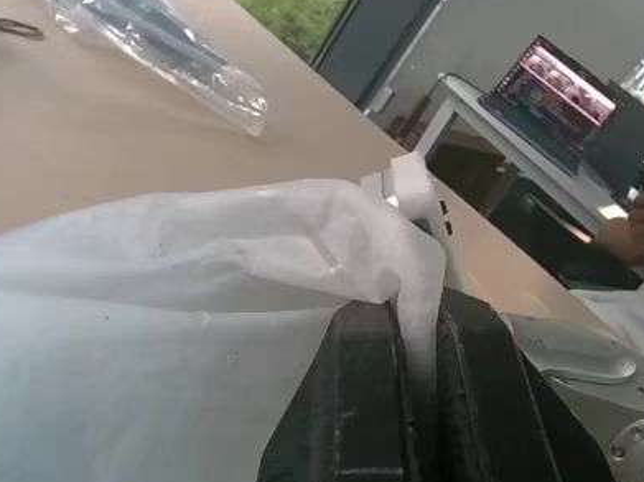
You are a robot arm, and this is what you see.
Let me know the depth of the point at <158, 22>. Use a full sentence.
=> The depth of the point at <158, 22> is 49 cm.
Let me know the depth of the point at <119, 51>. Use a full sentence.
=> The depth of the point at <119, 51> is 47 cm.
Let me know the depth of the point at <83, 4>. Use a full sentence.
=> The depth of the point at <83, 4> is 44 cm.
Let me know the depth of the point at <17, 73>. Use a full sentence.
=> The depth of the point at <17, 73> is 37 cm.
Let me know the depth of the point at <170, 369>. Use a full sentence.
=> The depth of the point at <170, 369> is 11 cm.
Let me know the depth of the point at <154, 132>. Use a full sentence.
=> The depth of the point at <154, 132> is 41 cm.
